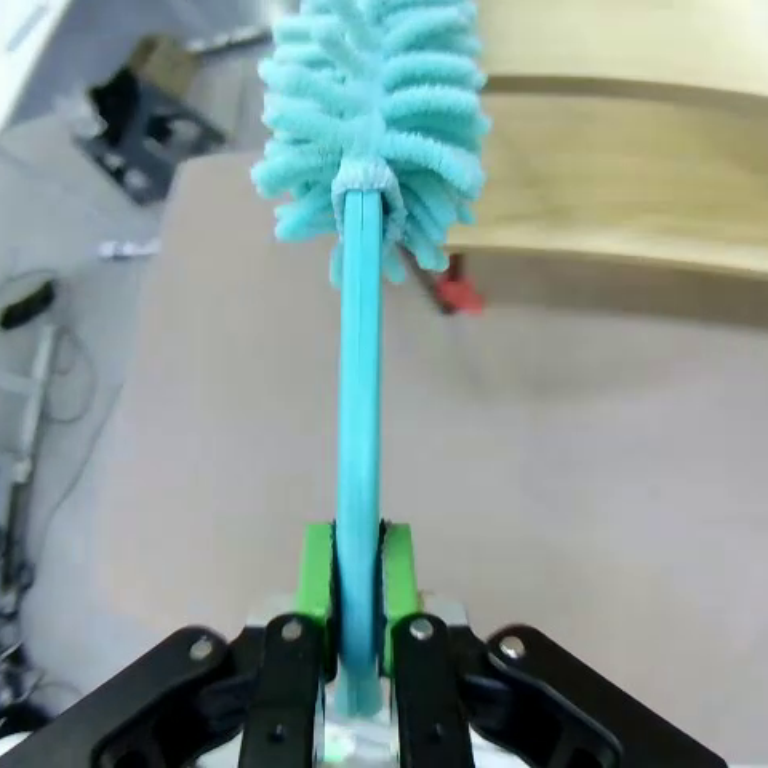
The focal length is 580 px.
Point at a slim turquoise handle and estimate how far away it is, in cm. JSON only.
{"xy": [360, 700], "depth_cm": 12.3}
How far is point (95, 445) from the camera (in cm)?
180.8
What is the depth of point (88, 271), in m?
1.996
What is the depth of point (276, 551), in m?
0.574
